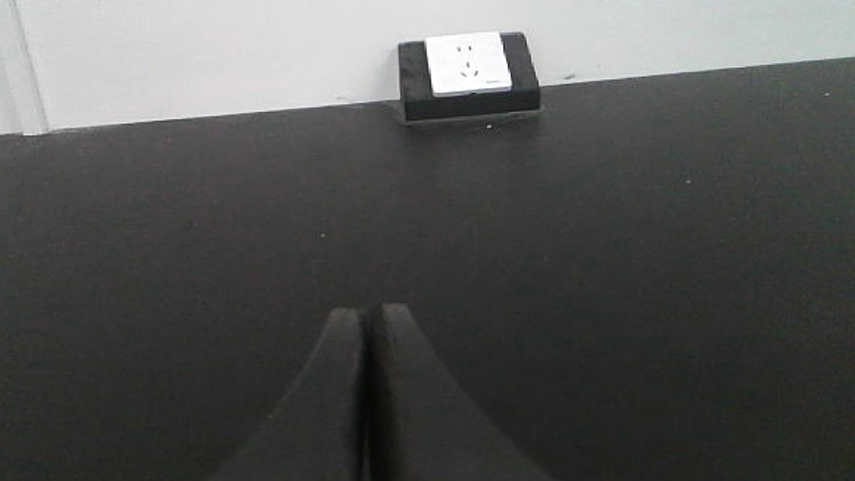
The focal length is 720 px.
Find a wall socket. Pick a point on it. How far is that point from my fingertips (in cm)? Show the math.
Where the fingertips would meet: at (369, 353), depth ≈ 12.0 cm
Wall socket: at (467, 62), depth ≈ 80.2 cm
Ahead = object depth − fingertip depth = 80.2 − 12.0 = 68.2 cm
Right of the fingertips ≈ 11.0 cm
Down from the fingertips ≈ -15.2 cm
Total distance = √(ahead² + right² + down²) = √(68.2² + 11.0² + (-15.2)²) = 70.7 cm
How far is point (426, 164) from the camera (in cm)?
65.9
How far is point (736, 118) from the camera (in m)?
0.703
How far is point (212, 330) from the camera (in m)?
0.436
